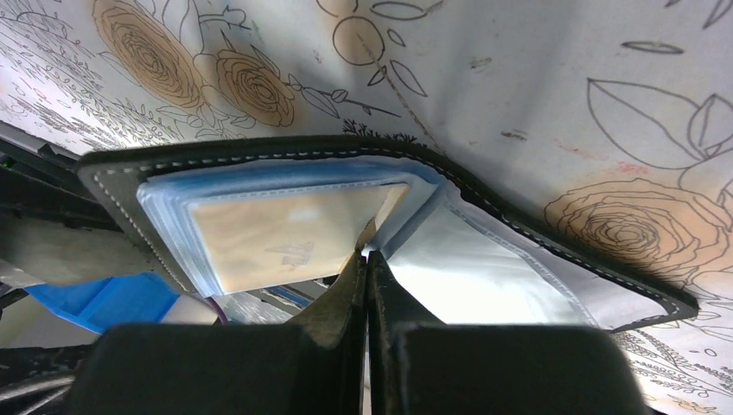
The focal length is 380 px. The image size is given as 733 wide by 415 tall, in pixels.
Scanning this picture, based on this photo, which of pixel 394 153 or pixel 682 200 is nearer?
pixel 682 200

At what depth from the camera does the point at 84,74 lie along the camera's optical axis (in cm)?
15.0

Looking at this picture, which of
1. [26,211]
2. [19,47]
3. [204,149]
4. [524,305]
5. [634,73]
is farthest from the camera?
[19,47]

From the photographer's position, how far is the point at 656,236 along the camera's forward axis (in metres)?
0.085

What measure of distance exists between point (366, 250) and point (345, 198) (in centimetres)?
3.9

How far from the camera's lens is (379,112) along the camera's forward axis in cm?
9.3

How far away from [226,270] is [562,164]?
0.098m

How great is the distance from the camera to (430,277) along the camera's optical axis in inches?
5.78

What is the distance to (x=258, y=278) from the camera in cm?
12.9

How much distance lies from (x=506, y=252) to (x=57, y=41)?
0.581 ft

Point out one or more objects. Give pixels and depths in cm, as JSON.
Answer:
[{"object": "card", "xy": [277, 233], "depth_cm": 10.7}]

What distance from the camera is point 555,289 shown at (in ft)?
0.384

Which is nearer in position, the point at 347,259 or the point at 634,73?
the point at 634,73

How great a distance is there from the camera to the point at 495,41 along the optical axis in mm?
66

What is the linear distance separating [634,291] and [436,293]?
0.073m

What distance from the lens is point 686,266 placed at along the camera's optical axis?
0.088 metres

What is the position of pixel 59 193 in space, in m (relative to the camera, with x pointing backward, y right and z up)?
(-0.113, -0.095, 0.006)

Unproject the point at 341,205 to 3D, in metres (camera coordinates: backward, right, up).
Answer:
(-0.104, -0.008, 0.002)
